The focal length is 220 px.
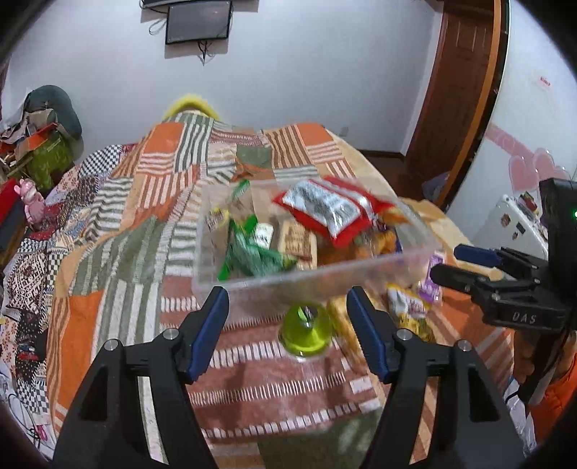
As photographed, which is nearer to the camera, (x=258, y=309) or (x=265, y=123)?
(x=258, y=309)

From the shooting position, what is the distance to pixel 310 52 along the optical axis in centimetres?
118.9

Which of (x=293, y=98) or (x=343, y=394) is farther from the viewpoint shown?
(x=293, y=98)

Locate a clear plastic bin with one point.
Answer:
(313, 260)

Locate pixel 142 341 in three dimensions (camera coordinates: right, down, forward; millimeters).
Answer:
(-153, 113, 173)

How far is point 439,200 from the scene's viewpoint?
121.4 centimetres

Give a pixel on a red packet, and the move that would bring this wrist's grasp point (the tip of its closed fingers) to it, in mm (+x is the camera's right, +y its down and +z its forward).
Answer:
(324, 209), offset (35, -59, 86)

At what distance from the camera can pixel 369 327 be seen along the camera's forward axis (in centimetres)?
8.2

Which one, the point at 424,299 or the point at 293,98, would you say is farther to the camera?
the point at 293,98

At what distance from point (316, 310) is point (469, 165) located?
1411 millimetres

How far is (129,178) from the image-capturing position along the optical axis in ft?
1.537

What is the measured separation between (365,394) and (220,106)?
1.636 meters

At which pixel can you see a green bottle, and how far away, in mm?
(307, 331), 173 mm

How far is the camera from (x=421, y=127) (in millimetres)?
1793

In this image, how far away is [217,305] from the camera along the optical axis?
9.5 cm

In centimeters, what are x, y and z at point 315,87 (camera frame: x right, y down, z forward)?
(19.5, -110.7, 141.9)

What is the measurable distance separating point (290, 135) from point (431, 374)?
766 mm

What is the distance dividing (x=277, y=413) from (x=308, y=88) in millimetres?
1781

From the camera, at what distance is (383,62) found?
4.448 ft

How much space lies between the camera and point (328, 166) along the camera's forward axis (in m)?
0.619

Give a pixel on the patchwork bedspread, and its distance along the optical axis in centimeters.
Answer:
(119, 224), 39.4 centimeters
